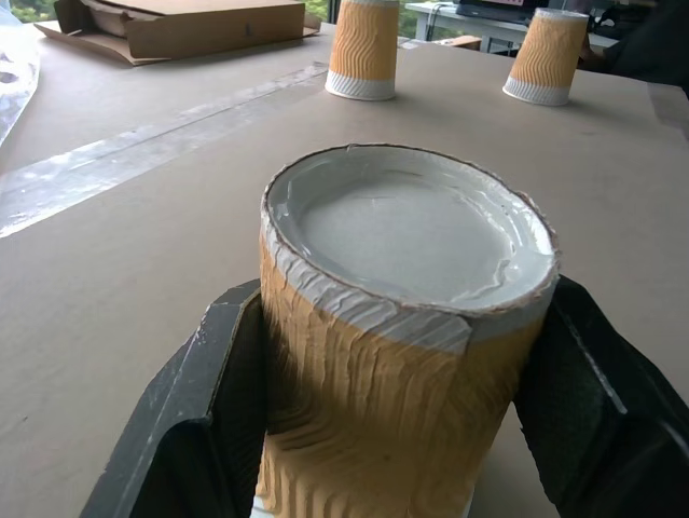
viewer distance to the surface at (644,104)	50 cm
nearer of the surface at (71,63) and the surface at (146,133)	the surface at (146,133)
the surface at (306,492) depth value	8 cm
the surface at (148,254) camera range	18 cm
